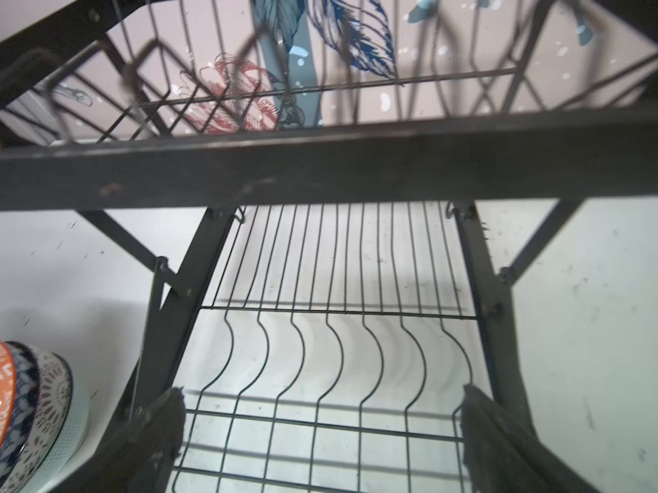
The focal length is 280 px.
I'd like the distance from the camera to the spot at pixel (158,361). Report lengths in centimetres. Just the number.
23.1
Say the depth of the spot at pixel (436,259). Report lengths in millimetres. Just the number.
294
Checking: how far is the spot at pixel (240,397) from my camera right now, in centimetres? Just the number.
24.4
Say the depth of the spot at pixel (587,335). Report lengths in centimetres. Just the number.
25.8
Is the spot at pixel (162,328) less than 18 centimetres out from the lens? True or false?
False
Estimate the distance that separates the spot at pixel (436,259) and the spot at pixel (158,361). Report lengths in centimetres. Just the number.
27.6
